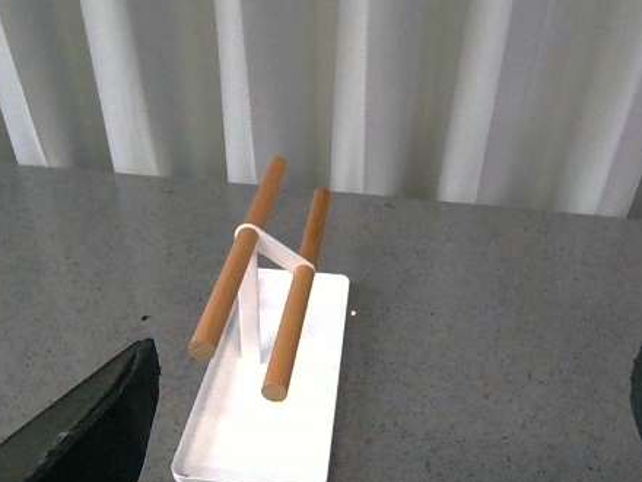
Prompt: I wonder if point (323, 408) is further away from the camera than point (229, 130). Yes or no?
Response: no

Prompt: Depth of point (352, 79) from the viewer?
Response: approximately 66.4 centimeters

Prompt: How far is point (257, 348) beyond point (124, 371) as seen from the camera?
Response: approximately 38.8 centimeters

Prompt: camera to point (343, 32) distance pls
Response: approximately 63.8 centimeters

